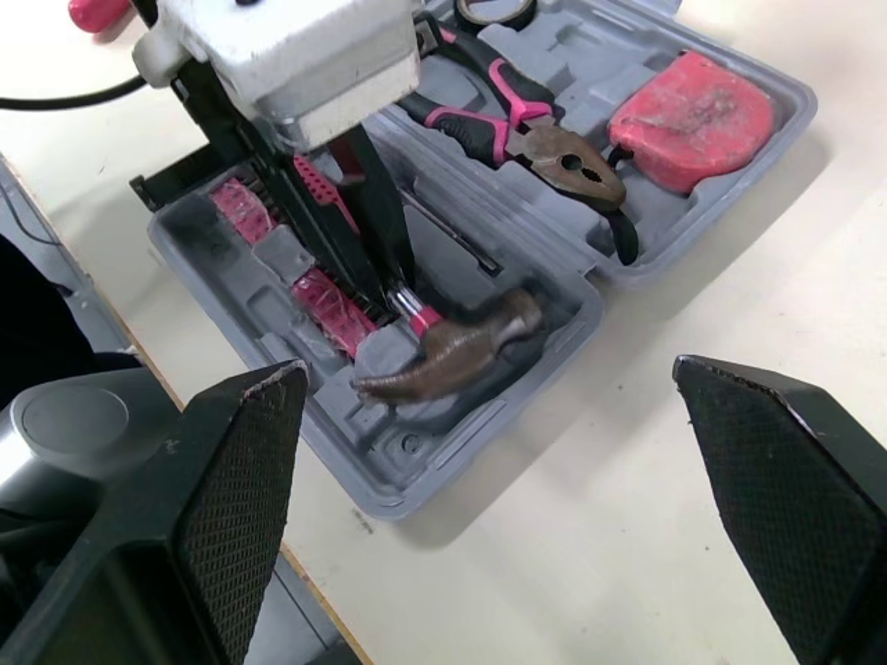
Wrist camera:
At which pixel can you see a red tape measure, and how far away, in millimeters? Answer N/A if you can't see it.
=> [692, 117], 222mm
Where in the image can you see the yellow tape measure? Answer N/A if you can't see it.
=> N/A
